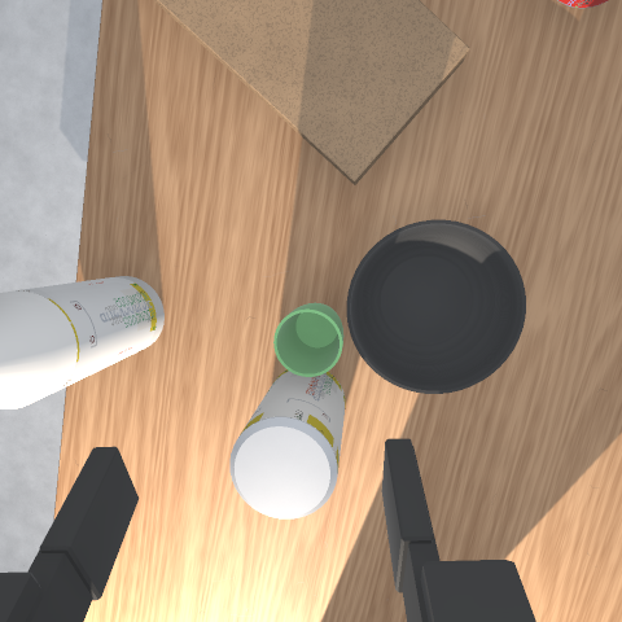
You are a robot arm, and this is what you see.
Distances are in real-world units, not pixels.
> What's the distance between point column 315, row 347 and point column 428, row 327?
3.7 inches
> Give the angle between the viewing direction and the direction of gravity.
11 deg
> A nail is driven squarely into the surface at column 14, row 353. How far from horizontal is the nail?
27 deg
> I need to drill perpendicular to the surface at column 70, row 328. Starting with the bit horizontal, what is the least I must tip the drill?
0 deg
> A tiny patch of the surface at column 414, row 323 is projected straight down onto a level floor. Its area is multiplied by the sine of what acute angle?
90 deg
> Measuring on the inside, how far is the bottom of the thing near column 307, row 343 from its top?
2.4 inches
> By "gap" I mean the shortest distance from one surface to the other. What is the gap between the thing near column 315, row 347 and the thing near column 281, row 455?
0.4 inches
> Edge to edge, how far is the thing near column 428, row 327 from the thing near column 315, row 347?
0.2 inches
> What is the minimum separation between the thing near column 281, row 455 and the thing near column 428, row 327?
1.5 inches
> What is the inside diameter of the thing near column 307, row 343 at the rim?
1.7 inches
